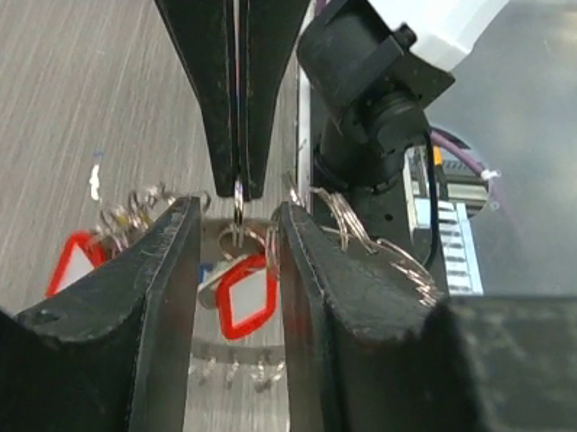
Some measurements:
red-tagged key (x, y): (245, 296)
